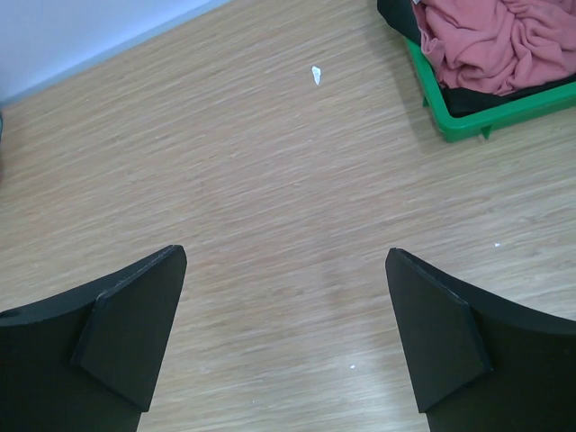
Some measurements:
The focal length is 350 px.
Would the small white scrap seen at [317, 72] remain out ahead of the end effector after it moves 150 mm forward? Yes
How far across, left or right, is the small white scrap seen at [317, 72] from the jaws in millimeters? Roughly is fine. 37 to the right
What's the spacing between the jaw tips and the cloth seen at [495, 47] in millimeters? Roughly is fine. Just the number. 351
